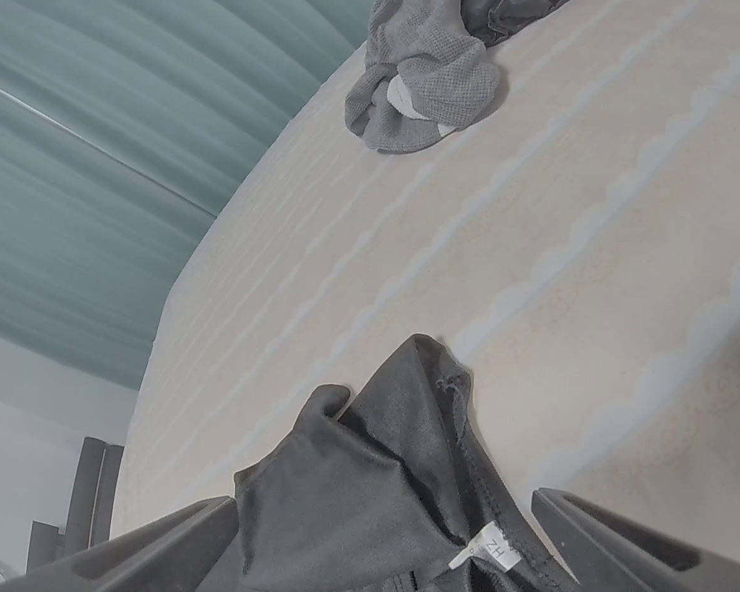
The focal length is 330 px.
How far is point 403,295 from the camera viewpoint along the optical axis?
221 millimetres

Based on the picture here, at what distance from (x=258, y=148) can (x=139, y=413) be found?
1.181 meters

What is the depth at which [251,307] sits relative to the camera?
426mm

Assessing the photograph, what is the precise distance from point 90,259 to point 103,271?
0.105m

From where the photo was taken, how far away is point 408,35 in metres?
0.262

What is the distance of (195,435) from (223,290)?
288 mm

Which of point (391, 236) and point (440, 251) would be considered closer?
point (440, 251)

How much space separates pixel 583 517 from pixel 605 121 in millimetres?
215

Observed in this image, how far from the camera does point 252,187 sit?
938 mm

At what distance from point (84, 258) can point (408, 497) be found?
209.1cm

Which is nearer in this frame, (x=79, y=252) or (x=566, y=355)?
(x=566, y=355)

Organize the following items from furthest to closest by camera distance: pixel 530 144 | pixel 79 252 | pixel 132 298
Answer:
pixel 132 298, pixel 79 252, pixel 530 144

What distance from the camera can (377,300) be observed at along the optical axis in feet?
0.781

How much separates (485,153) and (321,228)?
0.671 feet

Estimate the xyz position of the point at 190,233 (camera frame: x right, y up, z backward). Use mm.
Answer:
(-918, 336, -1566)

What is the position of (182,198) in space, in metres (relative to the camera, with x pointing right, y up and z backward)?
(-0.899, 0.487, -1.443)

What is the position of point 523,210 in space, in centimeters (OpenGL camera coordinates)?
(9.0, 5.2, -18.2)

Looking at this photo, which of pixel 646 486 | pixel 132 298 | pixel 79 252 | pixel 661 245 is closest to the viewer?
pixel 646 486

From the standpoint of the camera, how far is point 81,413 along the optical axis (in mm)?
1704

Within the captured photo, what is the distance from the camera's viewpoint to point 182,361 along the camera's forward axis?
1.990ft

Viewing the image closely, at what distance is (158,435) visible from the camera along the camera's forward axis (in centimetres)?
53.7

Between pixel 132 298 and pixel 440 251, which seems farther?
pixel 132 298

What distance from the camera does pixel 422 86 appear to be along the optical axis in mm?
257
